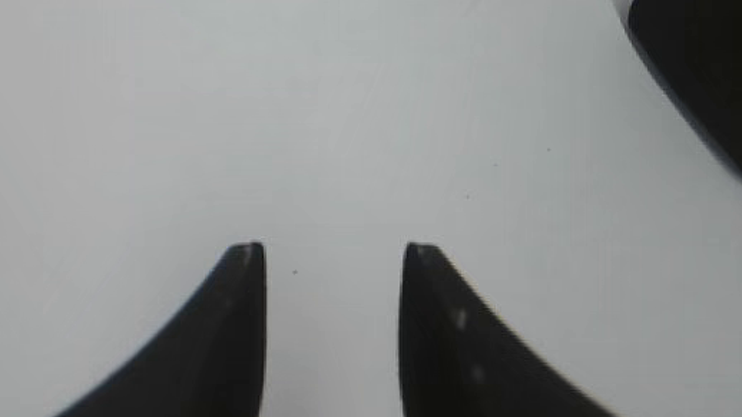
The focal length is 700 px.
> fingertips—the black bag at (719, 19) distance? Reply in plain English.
The black bag at (719, 19) lies roughly 41.4 cm from the fingertips.
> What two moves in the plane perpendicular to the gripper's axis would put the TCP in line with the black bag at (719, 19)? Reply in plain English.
To line the gripper up with the black bag at (719, 19) in its own frame, it should move 24.4 cm to the right and 3.1 cm down.
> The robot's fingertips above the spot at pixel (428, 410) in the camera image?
Yes.
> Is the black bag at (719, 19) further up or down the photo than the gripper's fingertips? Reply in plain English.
The black bag at (719, 19) is further up in the photo.
